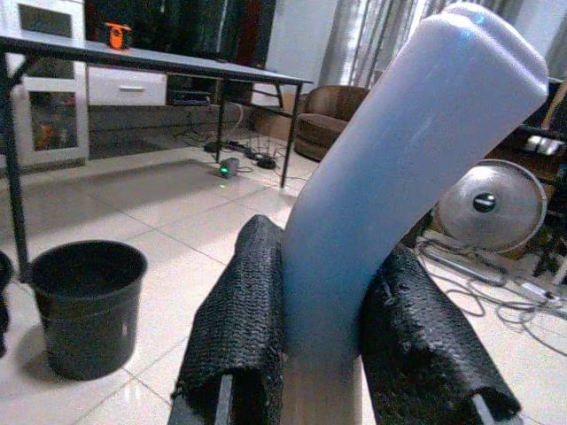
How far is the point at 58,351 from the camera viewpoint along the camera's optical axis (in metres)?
0.749

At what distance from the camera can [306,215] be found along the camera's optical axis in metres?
0.073

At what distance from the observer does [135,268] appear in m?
0.865

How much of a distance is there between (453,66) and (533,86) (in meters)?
0.018

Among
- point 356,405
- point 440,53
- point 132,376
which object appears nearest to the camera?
point 440,53

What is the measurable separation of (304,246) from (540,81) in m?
0.055

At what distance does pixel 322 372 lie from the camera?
79mm

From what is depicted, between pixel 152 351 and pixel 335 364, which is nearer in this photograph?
pixel 335 364

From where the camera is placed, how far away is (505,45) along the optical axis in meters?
0.061

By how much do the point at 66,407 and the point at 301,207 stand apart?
0.904 metres

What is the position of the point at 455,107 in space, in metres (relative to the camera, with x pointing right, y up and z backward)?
(0.030, 0.018, -0.063)

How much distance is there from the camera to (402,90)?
64 millimetres

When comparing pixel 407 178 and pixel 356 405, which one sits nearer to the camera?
pixel 407 178

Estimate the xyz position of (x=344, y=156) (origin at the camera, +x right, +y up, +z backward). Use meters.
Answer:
(0.012, 0.010, -0.071)

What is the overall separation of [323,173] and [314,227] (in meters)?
0.012

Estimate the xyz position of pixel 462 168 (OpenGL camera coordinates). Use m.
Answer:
(0.034, 0.008, -0.067)

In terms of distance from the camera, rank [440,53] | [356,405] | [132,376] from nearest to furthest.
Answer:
[440,53]
[356,405]
[132,376]

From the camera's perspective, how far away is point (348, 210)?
0.223 ft

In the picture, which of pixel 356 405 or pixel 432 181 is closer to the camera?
pixel 432 181

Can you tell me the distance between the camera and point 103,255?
87.4cm

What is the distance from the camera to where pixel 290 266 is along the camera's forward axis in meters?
0.075

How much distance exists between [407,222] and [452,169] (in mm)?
13
